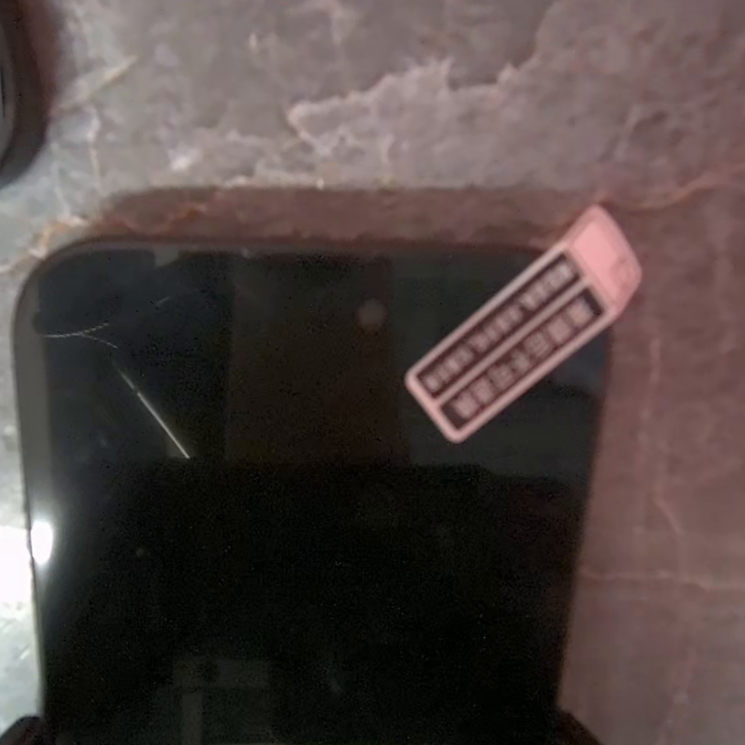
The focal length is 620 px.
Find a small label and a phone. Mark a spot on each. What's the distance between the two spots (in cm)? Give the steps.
Small label: pixel (558, 306), depth ≈ 7.5 cm
Phone: pixel (307, 572), depth ≈ 8.2 cm
Gap in the image plane ≈ 4.4 cm
Depth gap = 8.2 - 7.5 = 0.7 cm
Straight-line distance = √(gap in the image plane² + depth gap²) = √(4.4² + 0.7²) = 4.5 cm
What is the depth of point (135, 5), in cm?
7.5
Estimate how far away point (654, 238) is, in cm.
7.9
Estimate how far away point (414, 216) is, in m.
0.079
